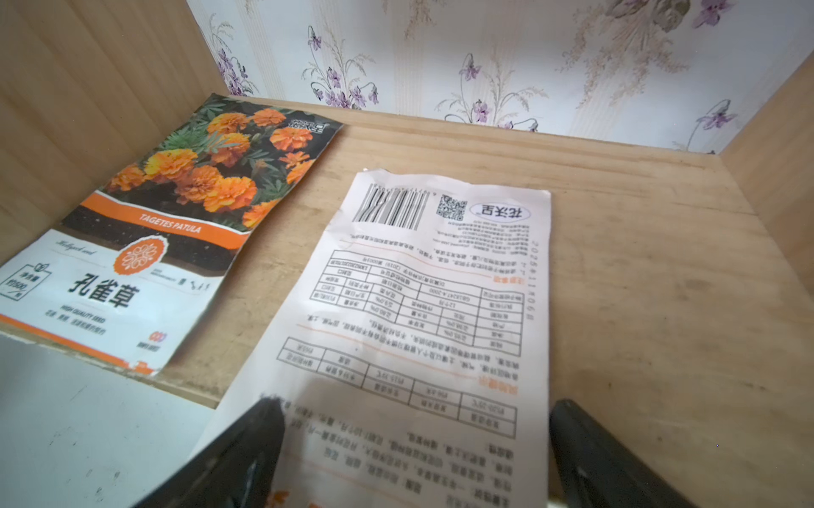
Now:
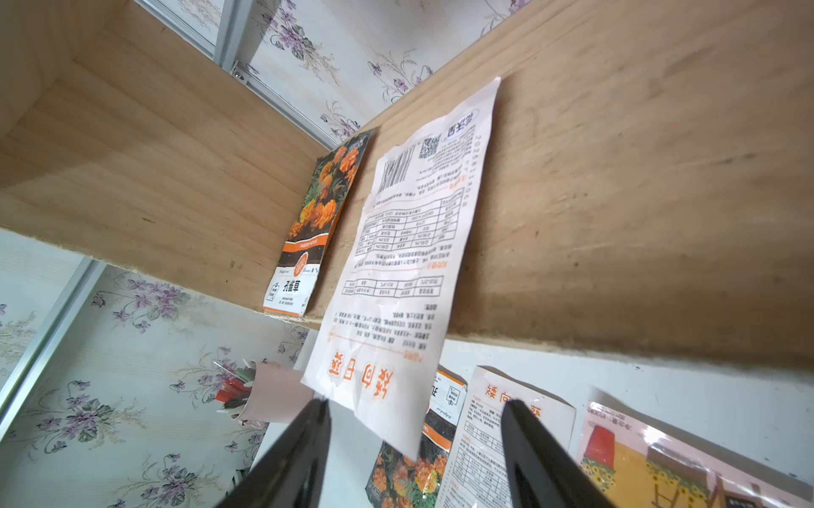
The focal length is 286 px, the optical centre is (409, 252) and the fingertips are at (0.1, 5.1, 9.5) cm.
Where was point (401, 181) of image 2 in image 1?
[410, 229]
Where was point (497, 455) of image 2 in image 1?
out of view
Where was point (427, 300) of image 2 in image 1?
[491, 437]
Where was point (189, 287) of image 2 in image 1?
out of view
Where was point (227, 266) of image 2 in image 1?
out of view
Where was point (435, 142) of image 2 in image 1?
[459, 206]
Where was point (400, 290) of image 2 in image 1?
[421, 397]
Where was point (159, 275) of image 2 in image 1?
out of view
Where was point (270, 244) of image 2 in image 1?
[54, 182]
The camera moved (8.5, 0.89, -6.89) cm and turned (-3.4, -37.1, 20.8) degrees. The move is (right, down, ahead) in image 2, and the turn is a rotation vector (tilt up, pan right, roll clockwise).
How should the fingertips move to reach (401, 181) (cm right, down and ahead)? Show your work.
In image 1: (410, 229)
Lens distortion: small
With the camera's turn undone = (410, 229) rotated by (3.4, 37.1, -20.8) degrees = (607, 165)
Parallax in x = 607 - 401 = 206 px
Pixels from centre = 607 - 409 = 198 px
Depth = (focal length * move right - pixels from centre * move ahead) / parallax = (286 * 8.5 - 198 * (-6.89)) / 206 = (2431 - (-1364.22)) / 206 = 3795.22 / 206 = 18.4 cm
Right of the camera ~ -0.5 cm
Down from the camera ~ -4.3 cm
From the fingertips = (right, down, depth) - fingertips = (-0.5, -4.3, 18.4) - (0.1, 5.1, 9.5) = (-0.6, -9.4, 8.9) cm
Is that point where the fingertips would close? no
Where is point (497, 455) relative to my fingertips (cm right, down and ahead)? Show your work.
In image 1: out of view, so can't triangulate
Depth ~ 28.7 cm
Right of the camera ~ 8.9 cm
Down from the camera ~ 19.1 cm
From the fingertips = (right, down, depth) - fingertips = (8.9, 19.1, 28.7) - (0.1, 5.1, 9.5) = (8.8, 14.0, 19.2) cm
Is that point where the fingertips would close? no
